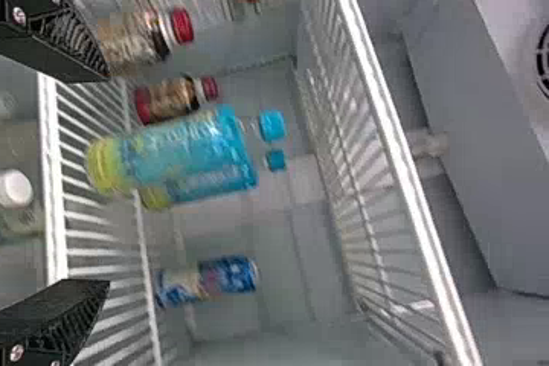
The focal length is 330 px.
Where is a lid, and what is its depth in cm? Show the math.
Position in the image: (11, 183)
Opposite edges: (7, 170), (16, 206)
Size in the image = √((16 - 7)² + (206 - 170)²) = 37 px
True size ≈ 4.2 cm
Depth = focal length · true size / size in the image = 330 · 4.2 / 37 = 37.5 cm
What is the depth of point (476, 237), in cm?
50.8
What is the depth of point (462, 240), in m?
0.528
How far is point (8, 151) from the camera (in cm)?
52.6
